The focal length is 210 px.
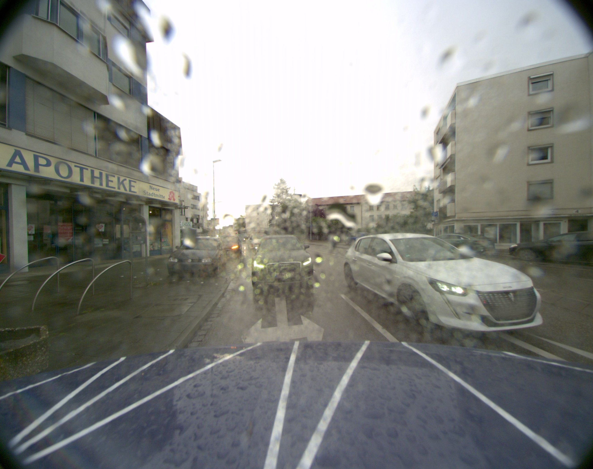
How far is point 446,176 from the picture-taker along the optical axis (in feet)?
74.0

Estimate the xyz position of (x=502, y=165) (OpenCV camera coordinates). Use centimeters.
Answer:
(1686, -585, 1717)

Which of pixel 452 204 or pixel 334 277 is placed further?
pixel 452 204

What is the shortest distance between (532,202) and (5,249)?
3012cm

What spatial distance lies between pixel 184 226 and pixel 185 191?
3304cm

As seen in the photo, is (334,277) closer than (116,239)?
Yes

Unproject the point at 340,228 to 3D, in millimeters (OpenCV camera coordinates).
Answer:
(7778, -1564, 37774)

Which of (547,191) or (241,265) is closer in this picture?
(241,265)

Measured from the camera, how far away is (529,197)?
651 inches

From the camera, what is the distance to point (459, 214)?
1841 centimetres

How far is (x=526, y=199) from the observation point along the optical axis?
16.6 m

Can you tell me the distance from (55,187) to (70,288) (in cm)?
488

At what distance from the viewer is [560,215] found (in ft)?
52.3

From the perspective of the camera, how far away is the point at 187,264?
698cm

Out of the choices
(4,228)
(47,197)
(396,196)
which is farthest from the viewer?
(396,196)

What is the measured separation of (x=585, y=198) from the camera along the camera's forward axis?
1538 cm

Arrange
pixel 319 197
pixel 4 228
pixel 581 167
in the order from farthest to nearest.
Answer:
pixel 319 197
pixel 581 167
pixel 4 228

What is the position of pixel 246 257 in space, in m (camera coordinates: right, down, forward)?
(-3.49, 1.43, 14.10)

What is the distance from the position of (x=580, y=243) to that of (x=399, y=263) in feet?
38.3

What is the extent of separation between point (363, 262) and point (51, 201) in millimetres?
13090

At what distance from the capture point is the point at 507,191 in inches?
672

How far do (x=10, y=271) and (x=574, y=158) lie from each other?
32348 millimetres

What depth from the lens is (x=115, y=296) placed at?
5.37m
